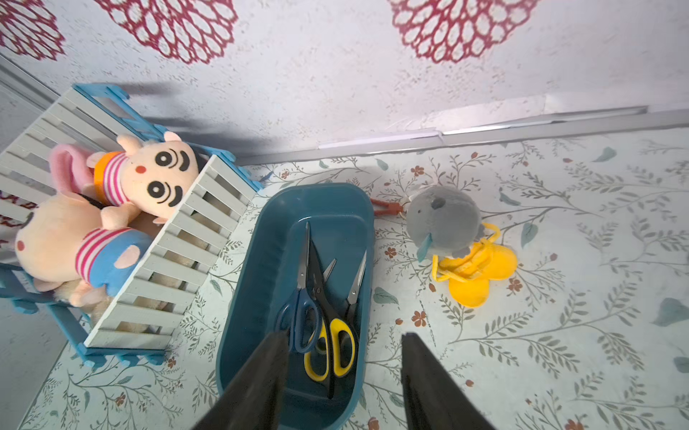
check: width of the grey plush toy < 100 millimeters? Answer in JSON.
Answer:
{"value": true}
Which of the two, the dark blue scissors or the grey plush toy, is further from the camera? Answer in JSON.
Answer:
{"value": "dark blue scissors"}
